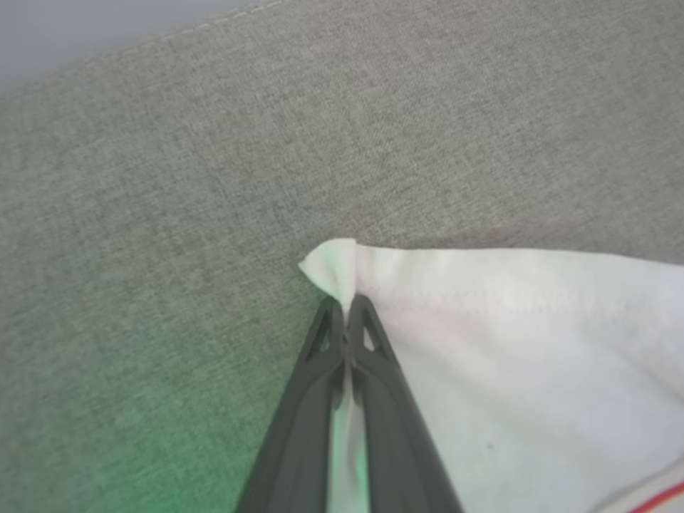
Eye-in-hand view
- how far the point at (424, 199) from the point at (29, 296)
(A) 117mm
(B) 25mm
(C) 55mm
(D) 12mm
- A
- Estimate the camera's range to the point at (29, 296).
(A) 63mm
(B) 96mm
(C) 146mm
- B
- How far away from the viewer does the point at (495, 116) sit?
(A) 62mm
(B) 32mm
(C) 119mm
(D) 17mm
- C
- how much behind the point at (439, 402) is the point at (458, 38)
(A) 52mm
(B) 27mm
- B
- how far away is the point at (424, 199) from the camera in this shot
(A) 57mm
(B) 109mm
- B
